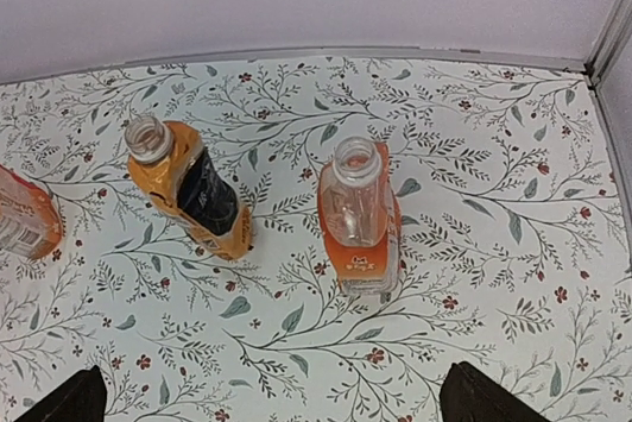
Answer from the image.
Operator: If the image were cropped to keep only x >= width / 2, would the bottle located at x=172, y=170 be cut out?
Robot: Yes
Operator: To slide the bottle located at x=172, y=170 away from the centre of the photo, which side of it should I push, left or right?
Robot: Right
